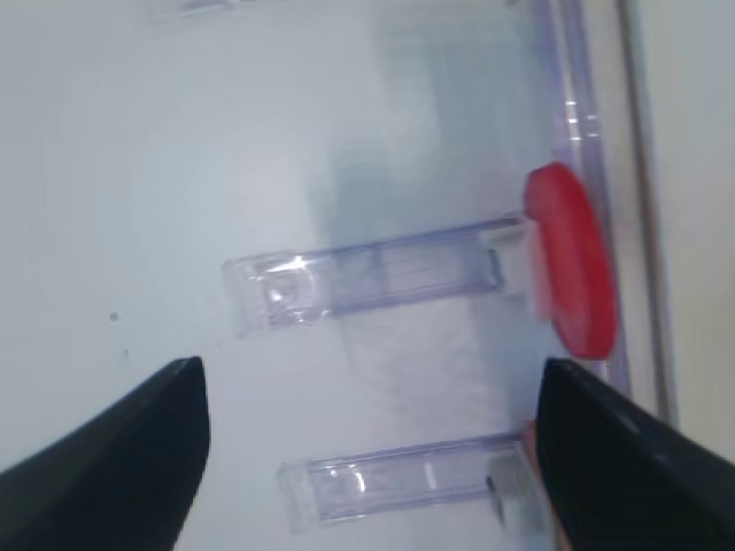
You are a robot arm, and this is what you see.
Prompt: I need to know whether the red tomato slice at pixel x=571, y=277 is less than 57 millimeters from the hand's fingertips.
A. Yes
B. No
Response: B

